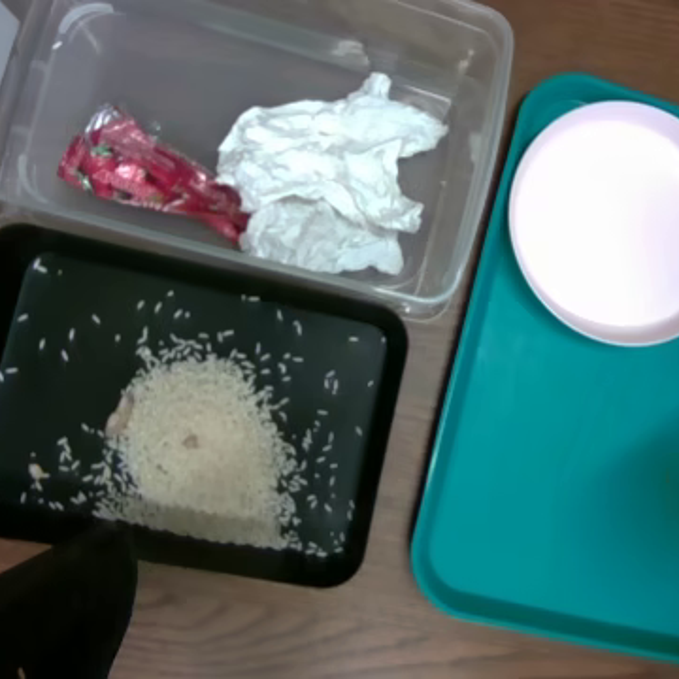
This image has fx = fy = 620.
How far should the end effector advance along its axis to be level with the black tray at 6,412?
~10.5 in
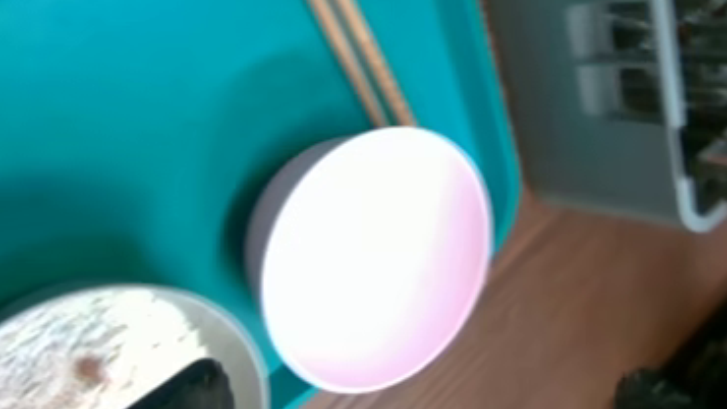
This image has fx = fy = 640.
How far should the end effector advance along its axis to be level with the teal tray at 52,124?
~5.9 in
